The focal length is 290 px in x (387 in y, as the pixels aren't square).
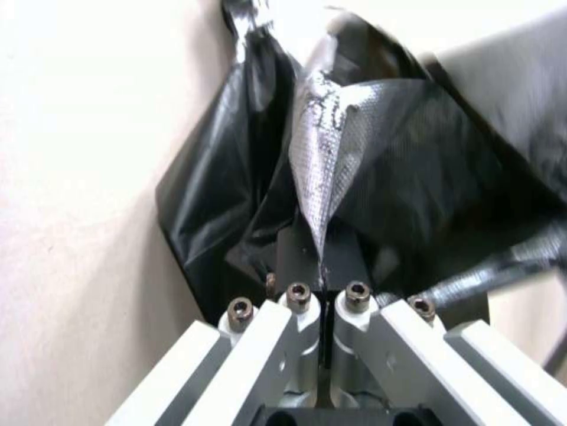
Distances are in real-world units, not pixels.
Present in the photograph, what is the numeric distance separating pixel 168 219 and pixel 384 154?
5.00 inches

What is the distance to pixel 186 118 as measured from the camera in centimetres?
25.4

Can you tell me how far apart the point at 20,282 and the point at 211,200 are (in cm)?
14.7

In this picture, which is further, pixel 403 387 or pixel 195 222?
pixel 195 222

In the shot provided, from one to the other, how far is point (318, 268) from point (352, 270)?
1.4 centimetres

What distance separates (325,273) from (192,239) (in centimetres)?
9.3

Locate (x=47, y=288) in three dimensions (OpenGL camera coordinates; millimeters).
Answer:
(-176, -41, -210)

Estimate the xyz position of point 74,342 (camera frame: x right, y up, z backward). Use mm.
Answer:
(-164, -76, -222)

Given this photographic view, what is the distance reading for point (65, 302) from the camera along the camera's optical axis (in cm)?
21.7

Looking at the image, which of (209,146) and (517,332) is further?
(517,332)

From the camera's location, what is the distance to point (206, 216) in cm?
18.6

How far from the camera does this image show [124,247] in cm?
23.6

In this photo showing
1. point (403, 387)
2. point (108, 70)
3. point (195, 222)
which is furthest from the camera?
point (108, 70)

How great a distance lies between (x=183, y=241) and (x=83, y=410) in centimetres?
15.7

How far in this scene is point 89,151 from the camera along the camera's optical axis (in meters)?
0.218

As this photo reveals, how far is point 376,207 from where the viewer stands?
15.1cm

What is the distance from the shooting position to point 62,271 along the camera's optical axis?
0.215 metres

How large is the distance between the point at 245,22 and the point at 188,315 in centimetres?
20.6

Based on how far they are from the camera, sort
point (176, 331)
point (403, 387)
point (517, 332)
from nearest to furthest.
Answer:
point (403, 387) < point (176, 331) < point (517, 332)

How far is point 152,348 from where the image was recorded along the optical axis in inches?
10.03

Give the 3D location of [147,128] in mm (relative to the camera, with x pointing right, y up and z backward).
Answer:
(-114, 54, -237)

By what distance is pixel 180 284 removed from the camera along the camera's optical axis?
10.49 inches

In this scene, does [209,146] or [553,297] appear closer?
[209,146]
